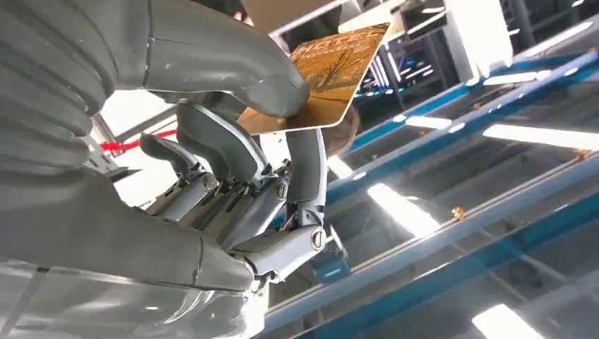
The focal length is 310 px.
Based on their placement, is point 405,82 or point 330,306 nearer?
point 330,306

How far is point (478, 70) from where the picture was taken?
16.135 feet

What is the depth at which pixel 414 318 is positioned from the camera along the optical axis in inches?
85.68

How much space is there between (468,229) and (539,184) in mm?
623

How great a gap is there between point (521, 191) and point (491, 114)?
1775mm

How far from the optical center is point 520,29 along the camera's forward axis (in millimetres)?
4764

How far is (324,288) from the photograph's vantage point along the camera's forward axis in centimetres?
250.6

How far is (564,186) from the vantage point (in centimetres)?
233.1

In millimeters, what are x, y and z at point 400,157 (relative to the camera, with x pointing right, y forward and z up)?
(1236, 3748, 179)

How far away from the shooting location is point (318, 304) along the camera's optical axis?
2535mm

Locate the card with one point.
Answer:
[331, 74]

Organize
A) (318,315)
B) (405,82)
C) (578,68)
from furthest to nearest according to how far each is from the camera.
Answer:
(405,82) > (578,68) > (318,315)

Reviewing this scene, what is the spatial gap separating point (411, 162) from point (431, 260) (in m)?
1.612

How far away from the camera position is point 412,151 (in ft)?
12.290

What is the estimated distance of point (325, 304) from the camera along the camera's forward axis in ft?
8.345

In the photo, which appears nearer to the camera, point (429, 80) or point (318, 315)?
point (318, 315)

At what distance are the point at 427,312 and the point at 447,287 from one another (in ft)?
0.814

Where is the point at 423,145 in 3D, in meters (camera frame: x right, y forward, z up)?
(1.514, 3.744, 0.317)
